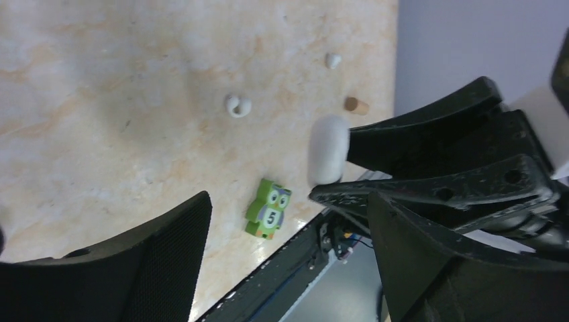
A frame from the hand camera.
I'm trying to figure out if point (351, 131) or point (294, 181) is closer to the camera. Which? Point (351, 131)
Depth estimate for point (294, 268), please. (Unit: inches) Roughly 18.2 in
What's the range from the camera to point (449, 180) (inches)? Roughly 6.4 in
